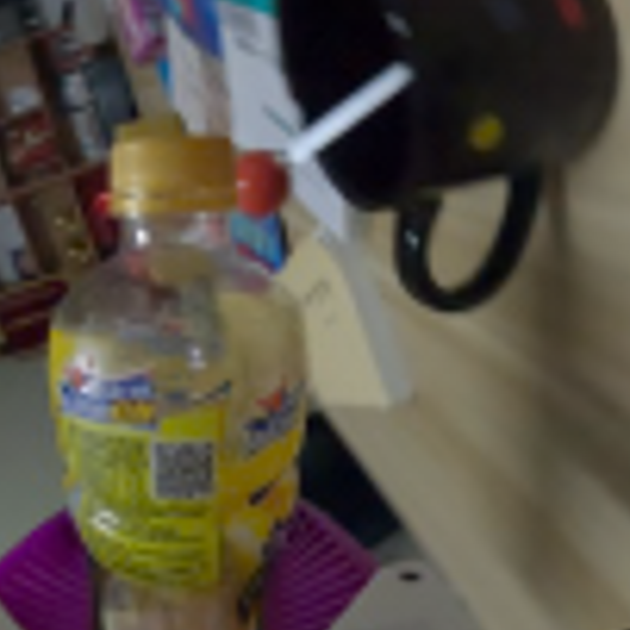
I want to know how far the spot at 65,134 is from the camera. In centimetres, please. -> 226.3 centimetres from the camera.
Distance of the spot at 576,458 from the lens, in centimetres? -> That's 24.9 centimetres.
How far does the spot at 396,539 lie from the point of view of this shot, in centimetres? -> Looks like 153.0 centimetres.
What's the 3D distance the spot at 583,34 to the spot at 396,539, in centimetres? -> 158.7 centimetres or so.
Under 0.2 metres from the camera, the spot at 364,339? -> No
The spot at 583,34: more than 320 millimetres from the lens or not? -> No
